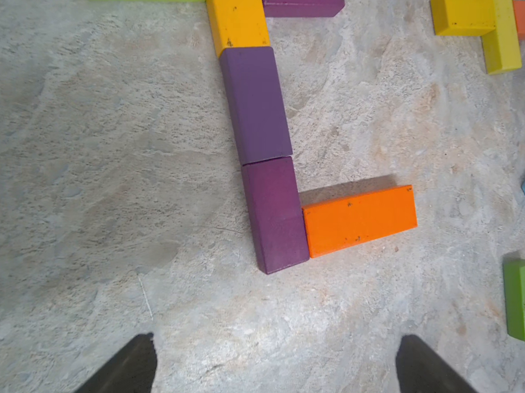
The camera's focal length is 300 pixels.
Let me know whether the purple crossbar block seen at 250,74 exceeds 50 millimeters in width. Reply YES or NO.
NO
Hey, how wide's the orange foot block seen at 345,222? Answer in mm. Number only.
28
